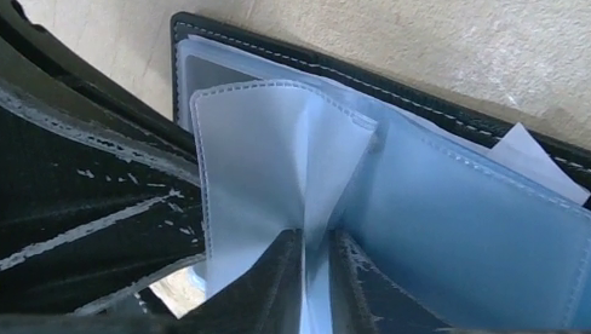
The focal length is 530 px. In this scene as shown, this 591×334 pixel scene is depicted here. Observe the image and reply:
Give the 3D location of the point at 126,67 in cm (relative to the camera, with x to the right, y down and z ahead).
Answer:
(-6.6, -4.0, 21.0)

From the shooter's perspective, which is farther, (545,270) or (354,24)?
(354,24)

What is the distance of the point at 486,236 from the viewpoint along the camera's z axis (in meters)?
0.105

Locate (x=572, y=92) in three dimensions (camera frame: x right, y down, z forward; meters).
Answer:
(0.052, -0.014, 0.096)

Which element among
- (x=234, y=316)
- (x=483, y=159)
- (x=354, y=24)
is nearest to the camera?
(x=234, y=316)

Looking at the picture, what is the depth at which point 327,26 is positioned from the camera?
131mm

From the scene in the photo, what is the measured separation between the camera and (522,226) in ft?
0.324

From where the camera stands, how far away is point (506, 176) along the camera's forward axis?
0.326 feet

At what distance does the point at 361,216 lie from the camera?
133 millimetres

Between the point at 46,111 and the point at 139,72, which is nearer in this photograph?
the point at 46,111

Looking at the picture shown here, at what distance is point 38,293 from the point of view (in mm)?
126

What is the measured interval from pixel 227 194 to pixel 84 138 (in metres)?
0.043

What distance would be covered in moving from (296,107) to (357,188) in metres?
0.027

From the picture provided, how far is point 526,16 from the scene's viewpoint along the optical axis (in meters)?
0.097

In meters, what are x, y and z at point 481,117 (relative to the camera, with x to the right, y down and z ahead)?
(0.039, -0.010, 0.108)

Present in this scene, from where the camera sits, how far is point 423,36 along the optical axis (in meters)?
0.114

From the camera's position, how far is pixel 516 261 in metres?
0.101

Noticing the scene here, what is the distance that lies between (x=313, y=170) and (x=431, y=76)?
41 mm

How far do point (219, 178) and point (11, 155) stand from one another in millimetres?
48

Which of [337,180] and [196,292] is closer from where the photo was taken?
[337,180]

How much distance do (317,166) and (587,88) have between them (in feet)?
0.222

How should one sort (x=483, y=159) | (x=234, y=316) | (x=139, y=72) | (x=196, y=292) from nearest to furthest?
(x=234, y=316), (x=483, y=159), (x=139, y=72), (x=196, y=292)

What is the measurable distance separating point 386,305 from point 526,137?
41mm
